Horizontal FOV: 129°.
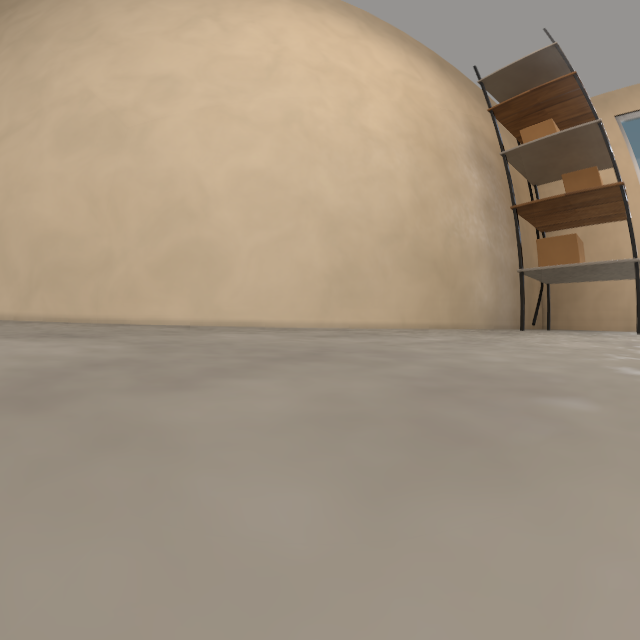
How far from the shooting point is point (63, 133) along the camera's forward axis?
2.631 ft

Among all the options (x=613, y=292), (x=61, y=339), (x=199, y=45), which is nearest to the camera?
(x=61, y=339)

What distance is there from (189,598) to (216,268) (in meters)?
1.32

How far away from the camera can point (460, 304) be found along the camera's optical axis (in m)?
2.02

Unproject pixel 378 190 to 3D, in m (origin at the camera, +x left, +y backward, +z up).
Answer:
(-0.371, -1.652, 0.821)

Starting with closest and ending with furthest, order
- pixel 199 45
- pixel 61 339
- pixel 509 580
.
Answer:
pixel 509 580 → pixel 61 339 → pixel 199 45

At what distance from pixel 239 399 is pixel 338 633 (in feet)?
0.35

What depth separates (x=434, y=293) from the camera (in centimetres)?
187.3

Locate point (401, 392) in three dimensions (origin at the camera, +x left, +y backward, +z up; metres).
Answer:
(-0.041, -0.138, -0.037)

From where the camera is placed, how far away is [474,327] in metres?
2.11

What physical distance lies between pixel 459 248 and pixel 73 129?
2.69 metres

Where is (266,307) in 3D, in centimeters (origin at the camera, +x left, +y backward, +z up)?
(25.6, -134.4, 6.0)

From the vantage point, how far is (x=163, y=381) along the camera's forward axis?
0.14 metres

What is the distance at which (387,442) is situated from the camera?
0.08m

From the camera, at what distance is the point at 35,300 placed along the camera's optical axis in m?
0.83

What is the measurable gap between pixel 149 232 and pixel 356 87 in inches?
68.91

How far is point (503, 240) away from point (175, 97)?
3.00 meters

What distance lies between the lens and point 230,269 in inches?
49.71

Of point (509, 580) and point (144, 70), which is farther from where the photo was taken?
point (144, 70)

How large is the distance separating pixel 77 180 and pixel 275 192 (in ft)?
3.40

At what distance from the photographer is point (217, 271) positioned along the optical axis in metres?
1.24

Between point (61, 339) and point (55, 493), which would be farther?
point (61, 339)

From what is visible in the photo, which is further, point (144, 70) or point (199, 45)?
point (199, 45)
